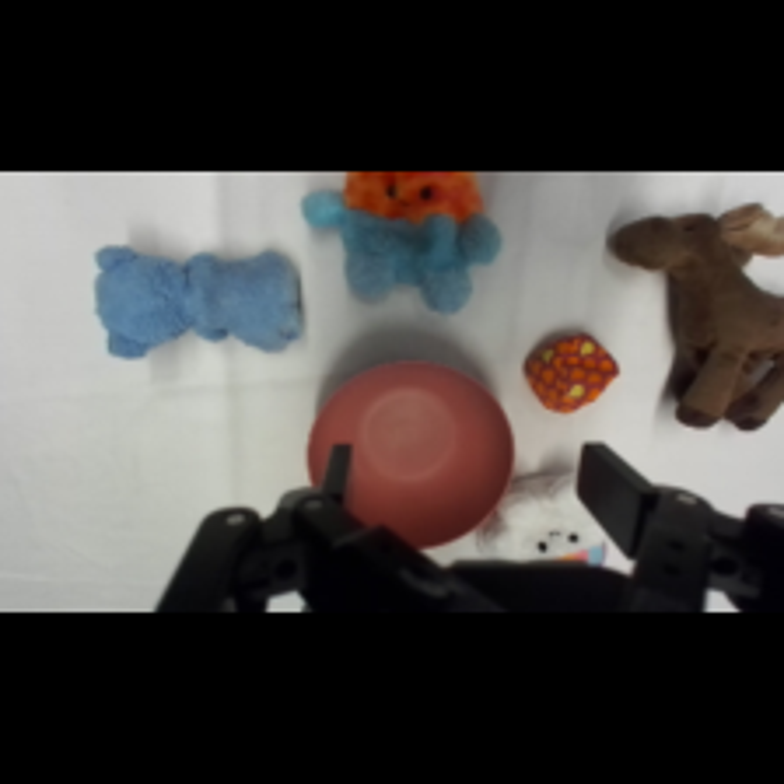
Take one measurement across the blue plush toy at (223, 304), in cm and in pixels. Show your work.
True size ≈ 14.8 cm
Endpoints: (99, 304), (299, 304)
Apparent size = 299 - 99 = 200 px
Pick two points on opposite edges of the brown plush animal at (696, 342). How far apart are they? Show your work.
True size ≈ 17.1 cm
Endpoints: (696, 215), (696, 425)
Apparent size = 425 - 215 = 210 px
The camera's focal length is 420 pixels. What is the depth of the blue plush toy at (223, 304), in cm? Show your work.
Distance = focal length · true size / apparent size = 420 · 14.8 / 200 = 31.1 cm
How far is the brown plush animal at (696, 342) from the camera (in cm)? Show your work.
Distance = focal length · true size / apparent size = 420 · 17.1 / 210 = 34.2 cm
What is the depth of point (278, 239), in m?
0.367
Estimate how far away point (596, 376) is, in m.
0.356
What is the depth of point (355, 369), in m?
0.400
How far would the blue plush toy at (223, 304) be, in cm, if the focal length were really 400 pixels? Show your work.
Distance = focal length · true size / apparent size = 400 · 14.8 / 200 = 29.6 cm
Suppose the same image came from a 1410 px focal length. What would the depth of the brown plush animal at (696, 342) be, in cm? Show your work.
Distance = focal length · true size / apparent size = 1410 · 17.1 / 210 = 114.8 cm
